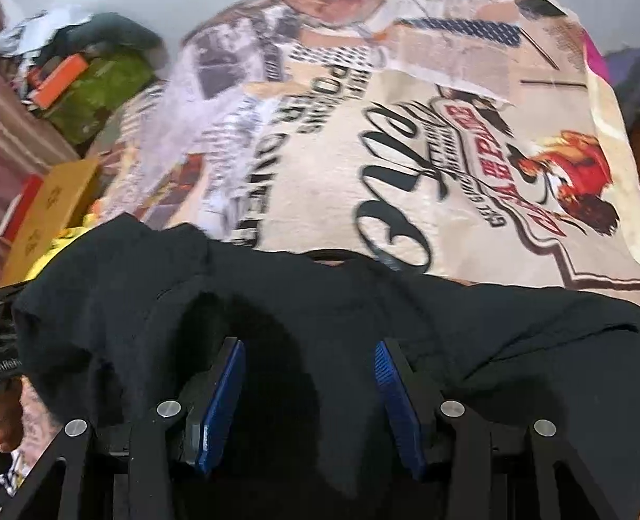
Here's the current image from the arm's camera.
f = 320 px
Q1. What's the camera's distance to the green bag at (101,88)? Tell me briefly.
A1. Approximately 1080 mm.

Q2. From this vantage point, how far off is pixel (444,195)? Tell me briefly.
A2. 217 mm from the camera.

Q3. I'd like the distance from the camera to the cardboard box at (49,214). Tell me briefly.
A3. About 617 mm.

Q4. How far does the garment at (475,319) lie from the point of view of this shot? Tell me briefly.
A4. The garment at (475,319) sits about 149 mm away.

Q5. Pixel (572,223) vs pixel (125,91), which is nearer the lens? Tell me briefly.
A5. pixel (572,223)

